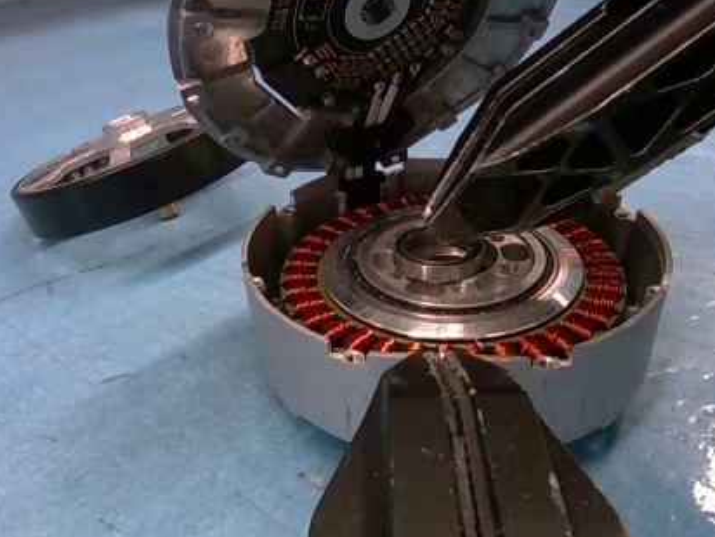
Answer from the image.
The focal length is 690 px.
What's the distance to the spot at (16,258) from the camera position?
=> 22.6 centimeters
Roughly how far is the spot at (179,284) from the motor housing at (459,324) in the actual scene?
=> 10.3 centimeters
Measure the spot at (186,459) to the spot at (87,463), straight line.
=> 2.1 centimeters
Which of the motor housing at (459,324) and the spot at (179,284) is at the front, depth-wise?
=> The motor housing at (459,324)
